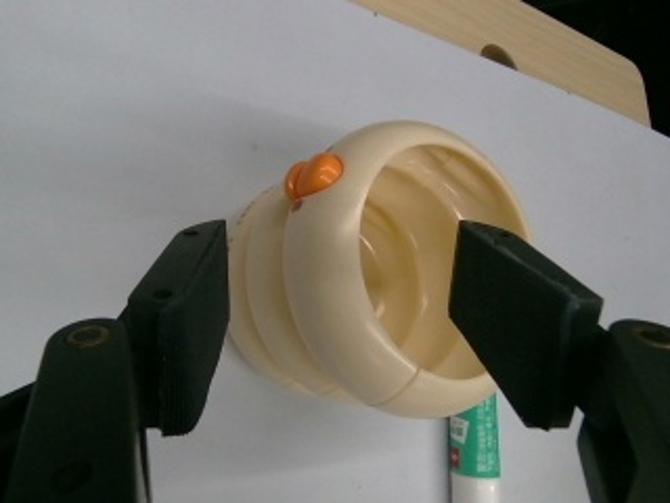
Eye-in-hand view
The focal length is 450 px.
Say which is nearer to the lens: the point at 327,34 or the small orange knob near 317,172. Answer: The small orange knob near 317,172 is closest.
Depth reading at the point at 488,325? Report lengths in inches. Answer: Close to 3.8 inches.
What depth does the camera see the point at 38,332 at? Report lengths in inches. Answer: 6.5 inches, roughly.
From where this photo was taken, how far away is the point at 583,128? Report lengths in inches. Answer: Looks like 15.6 inches.
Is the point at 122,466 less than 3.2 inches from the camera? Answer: yes
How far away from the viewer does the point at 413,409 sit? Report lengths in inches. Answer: I'd estimate 5.6 inches.
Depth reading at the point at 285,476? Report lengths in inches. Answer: The camera is 8.2 inches from the point at 285,476.
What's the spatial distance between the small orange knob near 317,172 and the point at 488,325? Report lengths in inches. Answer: approx 2.6 inches
